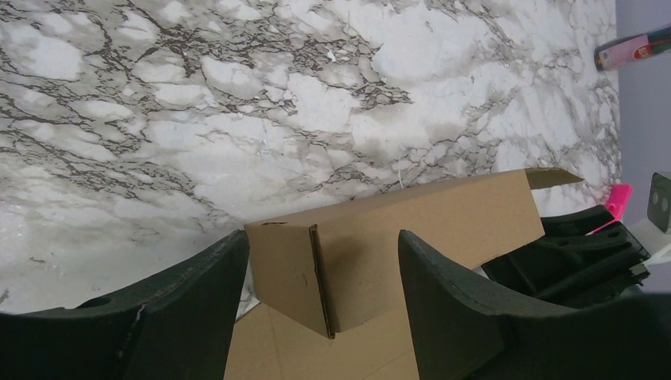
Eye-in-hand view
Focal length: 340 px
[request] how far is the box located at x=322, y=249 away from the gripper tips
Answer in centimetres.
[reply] 0.5 cm.
